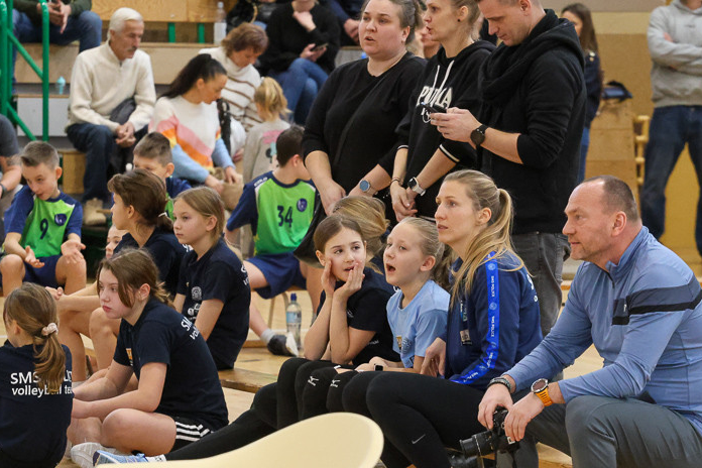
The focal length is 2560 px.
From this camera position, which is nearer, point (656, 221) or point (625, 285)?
point (625, 285)

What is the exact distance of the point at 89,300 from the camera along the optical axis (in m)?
11.2

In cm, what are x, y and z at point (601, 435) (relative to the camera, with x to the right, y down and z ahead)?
(64, 51, 652)

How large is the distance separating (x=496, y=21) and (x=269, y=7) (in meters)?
11.9

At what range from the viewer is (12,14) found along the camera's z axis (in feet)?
61.9

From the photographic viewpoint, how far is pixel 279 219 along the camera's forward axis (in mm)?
13325

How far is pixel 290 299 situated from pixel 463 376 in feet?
21.7

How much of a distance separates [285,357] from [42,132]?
254 inches

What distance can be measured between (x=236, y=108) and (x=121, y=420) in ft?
30.4

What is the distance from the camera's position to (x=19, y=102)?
19.2 m

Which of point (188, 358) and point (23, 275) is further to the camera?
point (23, 275)

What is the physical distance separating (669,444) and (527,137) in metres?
1.96

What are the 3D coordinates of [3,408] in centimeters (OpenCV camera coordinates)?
(-117, 59, 864)

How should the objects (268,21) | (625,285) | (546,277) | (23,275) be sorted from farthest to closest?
1. (268,21)
2. (23,275)
3. (546,277)
4. (625,285)

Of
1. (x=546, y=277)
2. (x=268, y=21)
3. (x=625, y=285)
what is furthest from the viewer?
(x=268, y=21)

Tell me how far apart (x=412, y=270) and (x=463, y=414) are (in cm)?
75

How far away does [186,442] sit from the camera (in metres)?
8.96

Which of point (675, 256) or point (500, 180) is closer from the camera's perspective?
point (675, 256)

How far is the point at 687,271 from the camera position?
682cm

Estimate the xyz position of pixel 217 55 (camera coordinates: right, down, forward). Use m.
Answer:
(-0.92, -1.23, 17.67)

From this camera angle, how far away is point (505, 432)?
6843mm

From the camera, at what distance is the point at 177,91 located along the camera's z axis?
16102 mm

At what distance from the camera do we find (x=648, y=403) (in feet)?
22.1
